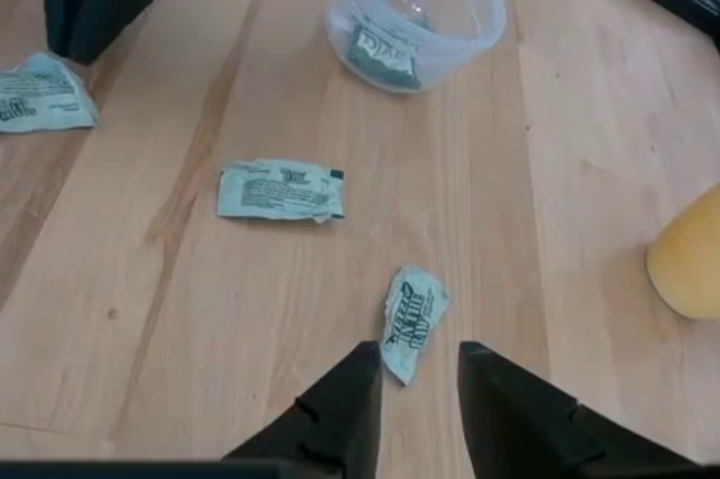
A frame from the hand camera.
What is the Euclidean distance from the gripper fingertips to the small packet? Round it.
about 12 cm
